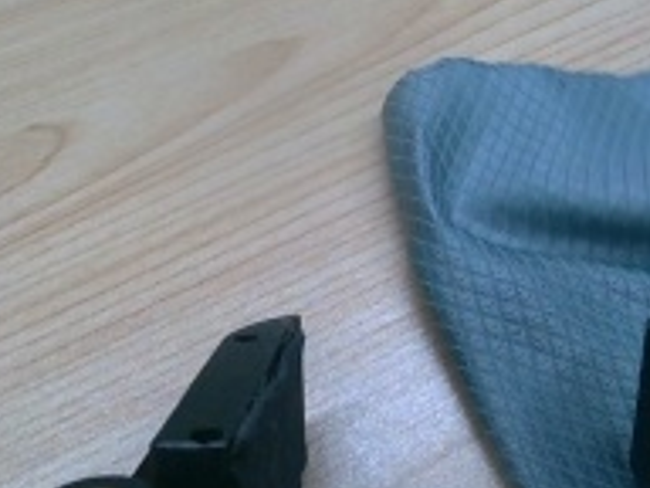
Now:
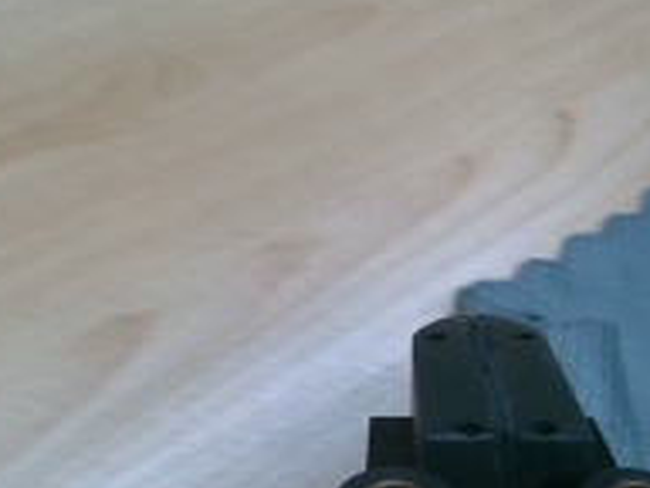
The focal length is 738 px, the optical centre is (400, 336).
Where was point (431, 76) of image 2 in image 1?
out of view
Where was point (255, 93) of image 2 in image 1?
out of view
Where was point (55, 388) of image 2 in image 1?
[214, 88]
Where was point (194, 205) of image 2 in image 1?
out of view
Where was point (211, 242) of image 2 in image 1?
out of view
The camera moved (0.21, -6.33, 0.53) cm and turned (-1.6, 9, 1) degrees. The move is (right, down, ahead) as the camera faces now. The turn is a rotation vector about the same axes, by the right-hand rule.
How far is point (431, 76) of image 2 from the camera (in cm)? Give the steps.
Match in image 1: out of view, so can't triangulate
Depth ≈ 19.1 cm
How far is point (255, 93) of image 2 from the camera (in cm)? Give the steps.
Match in image 1: out of view, so can't triangulate
Depth ≈ 18.0 cm
